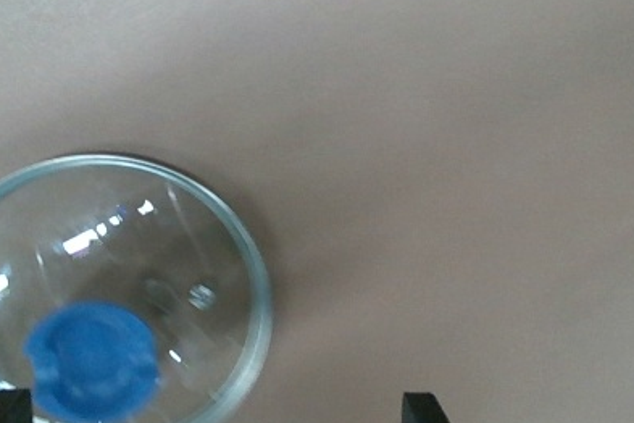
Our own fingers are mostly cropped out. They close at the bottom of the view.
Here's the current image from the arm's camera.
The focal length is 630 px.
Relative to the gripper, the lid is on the left.
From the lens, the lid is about 0.32 m away.
